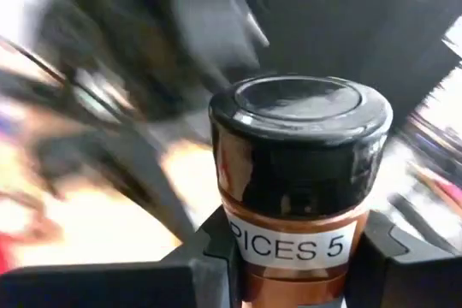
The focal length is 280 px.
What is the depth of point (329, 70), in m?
1.440
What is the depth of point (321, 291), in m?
0.065
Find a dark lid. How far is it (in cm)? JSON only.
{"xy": [301, 125], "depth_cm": 5.6}
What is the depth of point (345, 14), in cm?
126.6
